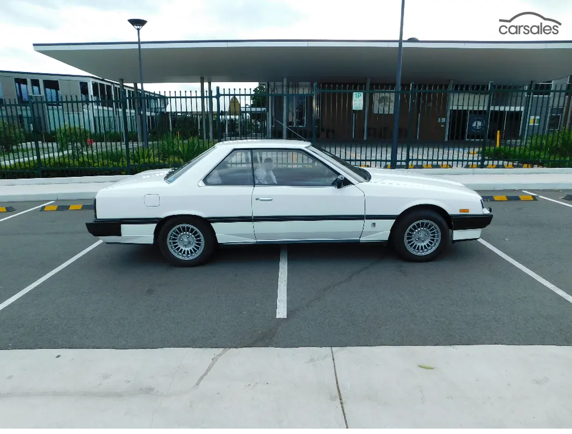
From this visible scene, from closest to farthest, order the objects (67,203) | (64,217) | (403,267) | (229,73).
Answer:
(403,267) → (64,217) → (67,203) → (229,73)

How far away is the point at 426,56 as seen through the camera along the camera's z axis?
63.8 ft

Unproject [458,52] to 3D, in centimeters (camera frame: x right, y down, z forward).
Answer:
(786, -750, 1856)

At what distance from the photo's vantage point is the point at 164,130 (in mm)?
12461

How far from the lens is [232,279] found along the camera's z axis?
4.88 m

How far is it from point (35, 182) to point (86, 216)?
15.6ft

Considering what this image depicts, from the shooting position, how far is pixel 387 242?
5320mm

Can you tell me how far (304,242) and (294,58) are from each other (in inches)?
671

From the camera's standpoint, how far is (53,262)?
222 inches

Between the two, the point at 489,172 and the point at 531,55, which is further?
the point at 531,55

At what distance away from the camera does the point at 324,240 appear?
519 cm

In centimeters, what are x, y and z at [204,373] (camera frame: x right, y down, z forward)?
(-61, 118, 308)

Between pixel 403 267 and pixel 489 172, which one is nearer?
pixel 403 267

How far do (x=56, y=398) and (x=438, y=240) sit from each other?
435cm

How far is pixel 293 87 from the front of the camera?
90.1 feet

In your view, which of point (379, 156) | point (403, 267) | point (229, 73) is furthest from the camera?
point (229, 73)

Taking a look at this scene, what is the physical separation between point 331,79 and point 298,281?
24.8 m

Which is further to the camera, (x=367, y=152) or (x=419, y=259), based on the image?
(x=367, y=152)

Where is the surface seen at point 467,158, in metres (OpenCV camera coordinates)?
(5.45, -1.75, 12.22)

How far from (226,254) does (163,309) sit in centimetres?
168

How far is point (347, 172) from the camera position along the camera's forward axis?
5191mm

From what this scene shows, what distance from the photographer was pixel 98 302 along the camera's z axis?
172 inches

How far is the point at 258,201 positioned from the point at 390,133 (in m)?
24.0
